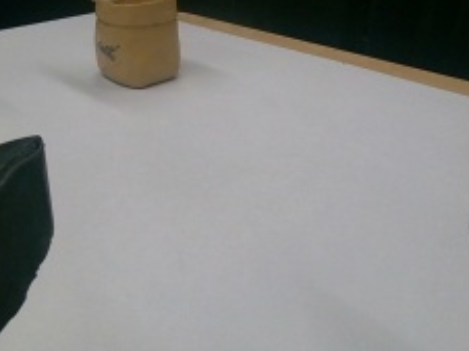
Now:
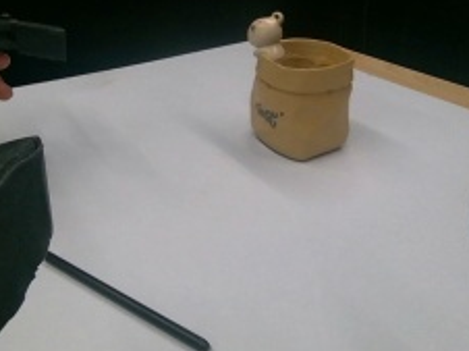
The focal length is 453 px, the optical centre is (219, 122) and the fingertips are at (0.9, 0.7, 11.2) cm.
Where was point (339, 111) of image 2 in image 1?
[167, 42]
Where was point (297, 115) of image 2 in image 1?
[131, 46]
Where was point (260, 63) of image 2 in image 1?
[98, 6]
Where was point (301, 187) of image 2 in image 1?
[139, 106]
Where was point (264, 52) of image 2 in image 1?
out of view
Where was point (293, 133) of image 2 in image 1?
[129, 63]
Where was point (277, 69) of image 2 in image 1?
[109, 7]
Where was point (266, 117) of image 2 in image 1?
[107, 52]
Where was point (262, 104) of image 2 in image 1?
[102, 42]
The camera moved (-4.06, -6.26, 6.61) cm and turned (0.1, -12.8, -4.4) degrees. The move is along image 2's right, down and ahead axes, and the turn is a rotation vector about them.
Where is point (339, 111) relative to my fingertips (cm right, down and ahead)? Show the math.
Same point in image 1: (167, 42)
Lens distortion: small
Corrected for the turn = (167, 42) rotated by (-0.1, 12.8, 4.4) degrees = (275, 43)
Shift in y = 43 - 111 = -68 px
Pixels from centre = 43 - 122 = -79 px
Depth = (focal length * move down - pixels from centre * move ahead) / shift = (453 * (-6.26) - (-79) * 6.61) / (-68) = (-2835.78 - (-522.19)) / (-68) = -2313.59 / (-68) = 34.0 cm
Right of the camera = (x - centre x) * depth / focal length = (339 - 219) * 34.0 / 453 = 9.0 cm
Down from the camera = (y - centre y) * depth / focal length = (111 - 122) * 34.0 / 453 = -0.8 cm
Offset = (right, down, depth) - fingertips = (9.0, -0.8, 34.0) - (0.9, 0.7, 11.2) = (8.1, -1.5, 22.8) cm
Would closing now pinch that exact spot? no
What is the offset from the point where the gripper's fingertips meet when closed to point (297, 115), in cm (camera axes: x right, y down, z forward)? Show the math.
Same point in image 1: (131, 46)
Lens distortion: small
Corrected for the turn = (131, 46) rotated by (-0.1, 12.8, 4.4) degrees = (239, 45)
Shift in y = 45 - 115 = -70 px
Pixels from centre = 45 - 122 = -77 px
Depth = (focal length * move down - pixels from centre * move ahead) / shift = (453 * (-6.26) - (-77) * 6.61) / (-70) = (-2835.78 - (-508.97)) / (-70) = -2326.81 / (-70) = 33.2 cm
Right of the camera = (x - centre x) * depth / focal length = (297 - 219) * 33.2 / 453 = 5.7 cm
Down from the camera = (y - centre y) * depth / focal length = (115 - 122) * 33.2 / 453 = -0.5 cm
Offset = (right, down, depth) - fingertips = (5.7, -0.5, 33.2) - (0.9, 0.7, 11.2) = (4.8, -1.2, 22.0) cm
Would closing now pinch that exact spot? no
